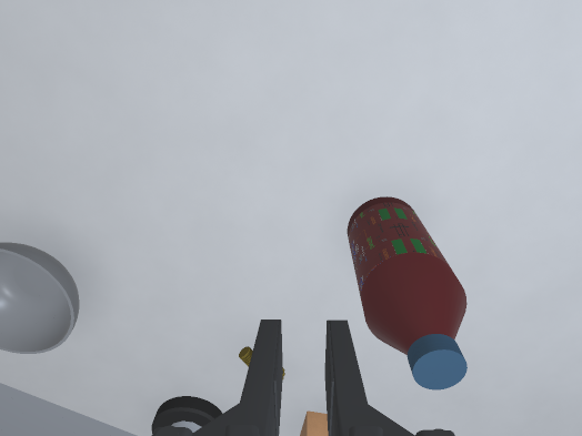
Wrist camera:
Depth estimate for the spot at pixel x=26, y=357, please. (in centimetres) 46.7 centimetres.
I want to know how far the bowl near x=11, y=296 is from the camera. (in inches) 16.6 inches.
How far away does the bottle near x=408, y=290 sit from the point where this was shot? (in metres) 0.244 metres.
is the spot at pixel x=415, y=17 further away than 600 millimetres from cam No.
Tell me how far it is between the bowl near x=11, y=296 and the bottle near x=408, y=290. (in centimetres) 41.3 centimetres.
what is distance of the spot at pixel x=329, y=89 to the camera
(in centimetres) 33.5 centimetres.
